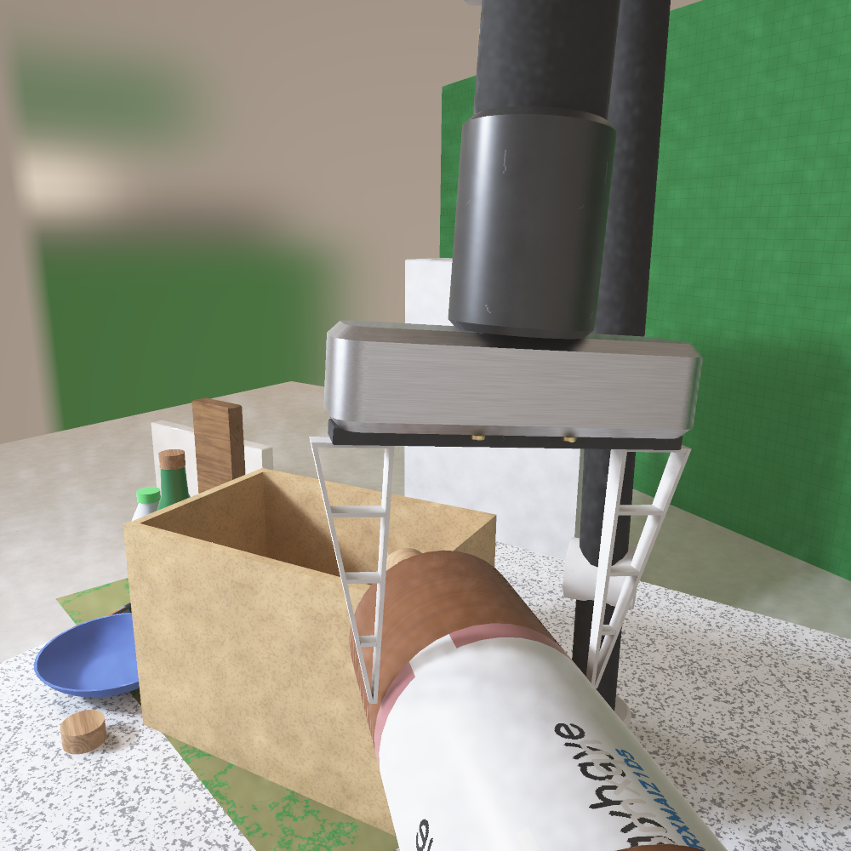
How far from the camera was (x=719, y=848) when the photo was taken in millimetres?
188

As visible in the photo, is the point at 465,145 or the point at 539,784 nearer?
the point at 539,784

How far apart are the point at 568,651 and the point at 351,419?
739 mm

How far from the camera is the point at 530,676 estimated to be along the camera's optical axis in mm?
249

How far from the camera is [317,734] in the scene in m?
0.636

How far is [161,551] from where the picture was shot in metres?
0.681

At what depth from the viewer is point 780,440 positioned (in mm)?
3368

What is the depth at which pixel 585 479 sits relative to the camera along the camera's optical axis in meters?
0.659

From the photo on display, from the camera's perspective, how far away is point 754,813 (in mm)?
646

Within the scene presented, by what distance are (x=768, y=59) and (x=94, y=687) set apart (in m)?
3.575

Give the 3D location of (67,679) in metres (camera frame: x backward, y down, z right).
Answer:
(-0.817, 0.282, -0.398)

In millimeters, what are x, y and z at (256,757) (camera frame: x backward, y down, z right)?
(-681, 308, -157)

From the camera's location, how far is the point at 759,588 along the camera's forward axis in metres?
3.073

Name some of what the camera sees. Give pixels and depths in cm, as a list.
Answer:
- bowl (91, 659): 86.1 cm
- cylinder (82, 732): 71.1 cm

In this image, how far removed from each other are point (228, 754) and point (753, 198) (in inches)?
134.58

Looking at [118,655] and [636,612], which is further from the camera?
[636,612]

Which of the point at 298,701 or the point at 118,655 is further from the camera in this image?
the point at 118,655

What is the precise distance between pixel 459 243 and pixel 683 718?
69.2 centimetres
